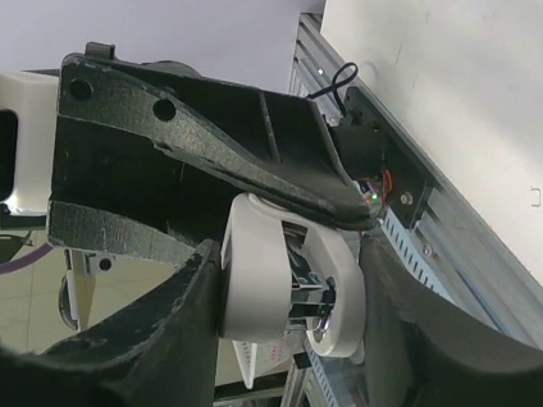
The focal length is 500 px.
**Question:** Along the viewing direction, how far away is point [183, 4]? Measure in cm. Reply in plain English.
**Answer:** The depth of point [183, 4] is 71.0 cm.

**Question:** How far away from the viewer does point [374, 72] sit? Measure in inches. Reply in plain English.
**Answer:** The range from the camera to point [374, 72] is 22.1 in.

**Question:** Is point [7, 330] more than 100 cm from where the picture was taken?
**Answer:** yes

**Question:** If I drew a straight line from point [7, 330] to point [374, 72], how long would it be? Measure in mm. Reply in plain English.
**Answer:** Taking depth into account, point [7, 330] and point [374, 72] are 2913 mm apart.

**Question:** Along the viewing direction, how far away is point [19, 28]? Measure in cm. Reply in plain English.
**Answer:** The estimated depth of point [19, 28] from the camera is 67.5 cm.

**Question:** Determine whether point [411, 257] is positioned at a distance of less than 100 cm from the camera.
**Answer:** yes

